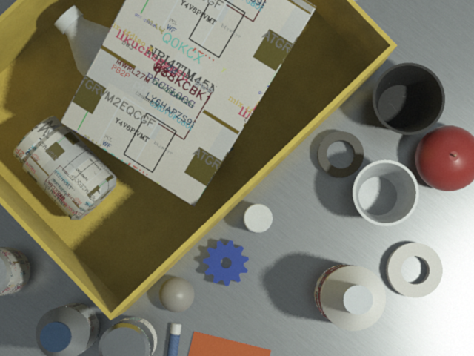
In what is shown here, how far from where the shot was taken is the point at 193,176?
1.31 m

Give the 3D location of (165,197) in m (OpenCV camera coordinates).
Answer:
(-0.081, 0.022, 1.440)

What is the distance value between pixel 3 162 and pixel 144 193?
165 millimetres

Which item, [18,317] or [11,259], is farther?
[18,317]

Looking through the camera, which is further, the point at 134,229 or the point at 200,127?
the point at 134,229

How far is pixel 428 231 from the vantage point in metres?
1.44

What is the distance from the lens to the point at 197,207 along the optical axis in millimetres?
1440

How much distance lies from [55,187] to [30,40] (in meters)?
0.18

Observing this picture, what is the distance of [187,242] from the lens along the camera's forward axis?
1270mm

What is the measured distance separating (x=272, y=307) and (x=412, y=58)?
32.7 cm

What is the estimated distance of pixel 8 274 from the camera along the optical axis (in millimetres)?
1306

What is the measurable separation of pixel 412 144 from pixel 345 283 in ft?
0.73

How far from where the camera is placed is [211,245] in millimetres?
1440

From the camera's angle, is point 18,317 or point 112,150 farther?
point 18,317

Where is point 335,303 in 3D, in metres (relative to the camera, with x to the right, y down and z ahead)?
(0.102, 0.130, 1.306)

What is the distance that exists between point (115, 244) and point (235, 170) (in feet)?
0.52

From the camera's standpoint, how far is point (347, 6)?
1304 mm

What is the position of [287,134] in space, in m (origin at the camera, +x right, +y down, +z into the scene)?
(0.058, -0.049, 1.445)

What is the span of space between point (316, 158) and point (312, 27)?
0.15 m

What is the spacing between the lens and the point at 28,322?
1434mm

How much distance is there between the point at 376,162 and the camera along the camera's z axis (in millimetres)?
1366
